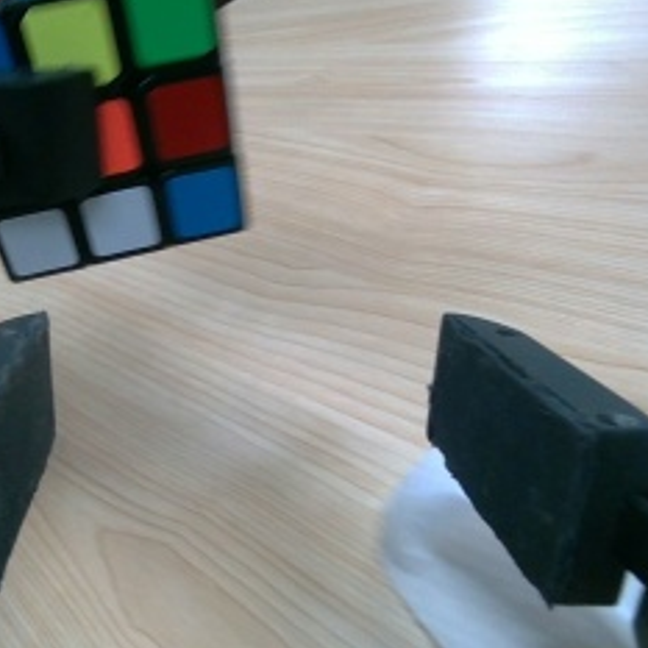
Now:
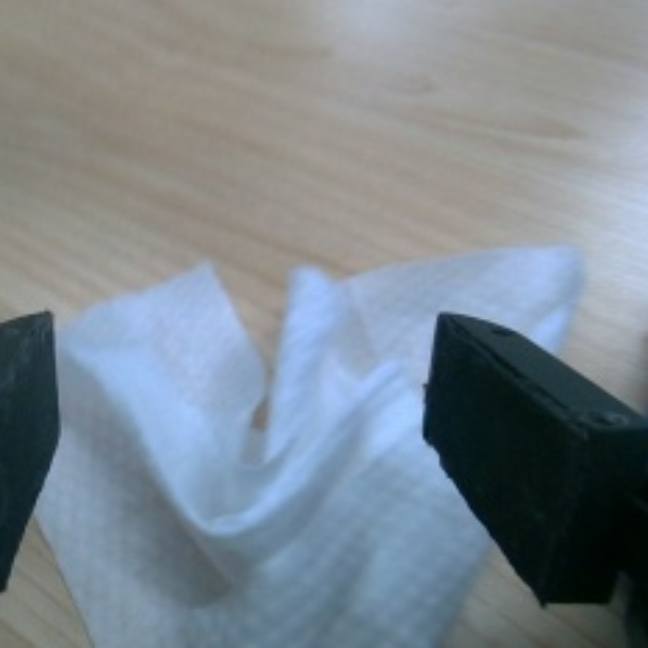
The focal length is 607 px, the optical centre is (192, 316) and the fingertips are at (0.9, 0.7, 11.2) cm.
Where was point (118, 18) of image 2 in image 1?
[359, 166]
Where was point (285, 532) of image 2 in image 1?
out of view
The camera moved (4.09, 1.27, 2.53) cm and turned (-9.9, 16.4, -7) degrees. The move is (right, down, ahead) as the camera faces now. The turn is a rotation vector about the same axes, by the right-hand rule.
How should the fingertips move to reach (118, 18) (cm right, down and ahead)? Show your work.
Match in image 1: (359, 166)
Lens distortion: small
Corrected for the turn = (359, 166) rotated by (9.9, -16.4, 7) degrees = (209, 69)
Shift in x = 209 - 118 = 91 px
Pixels from centre = 209 - 192 = 17 px
Depth = (focal length * move right - pixels from centre * move ahead) / shift = (607 * 4.09 - 17 * 2.53) / 91 = (2482.63 - 43.01) / 91 = 2439.62 / 91 = 26.8 cm
Right of the camera = (x - centre x) * depth / focal length = (118 - 192) * 26.8 / 607 = -3.3 cm
Down from the camera = (y - centre y) * depth / focal length = (18 - 316) * 26.8 / 607 = -13.2 cm
From the fingertips = (right, down, depth) - fingertips = (-3.3, -13.2, 26.8) - (0.9, 0.7, 11.2) = (-4.2, -13.9, 15.6) cm
Between the fingers? no
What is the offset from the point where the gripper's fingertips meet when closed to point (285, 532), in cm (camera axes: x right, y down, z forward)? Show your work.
Match in image 1: out of view, so can't triangulate
Estimated depth: about 12.4 cm
Right of the camera = (x - centre x) * depth / focal length = (285 - 192) * 12.4 / 607 = 1.9 cm
Down from the camera = (y - centre y) * depth / focal length = (532 - 316) * 12.4 / 607 = 4.4 cm
From the fingertips = (right, down, depth) - fingertips = (1.9, 4.4, 12.4) - (0.9, 0.7, 11.2) = (1.0, 3.7, 1.2) cm
Between the fingers? no
